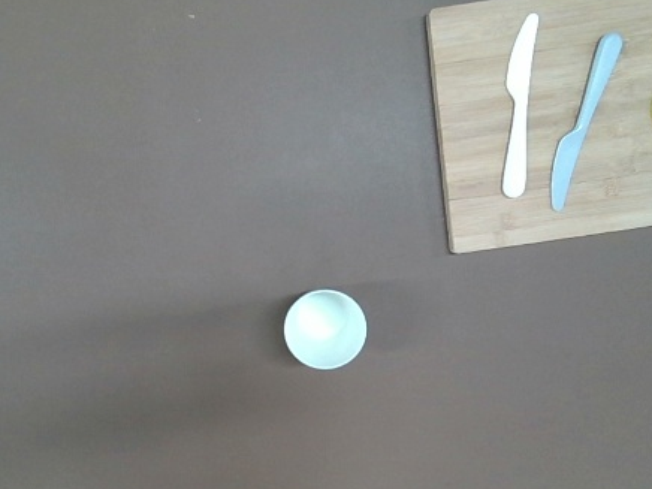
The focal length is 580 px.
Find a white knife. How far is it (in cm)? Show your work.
Position in the image: (519, 62)
Opposite edges: (511, 196), (524, 22)
Size in pixels = sqrt((524 - 511)^2 + (196 - 22)^2) = 174 px
True size: about 16.7 cm
Distance = focal length * true size / size in pixels = 580 * 16.7 / 174 = 55.7 cm
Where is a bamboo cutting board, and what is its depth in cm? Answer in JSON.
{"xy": [639, 177], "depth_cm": 58.5}
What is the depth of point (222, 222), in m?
0.601
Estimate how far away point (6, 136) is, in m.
0.584
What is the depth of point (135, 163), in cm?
59.0
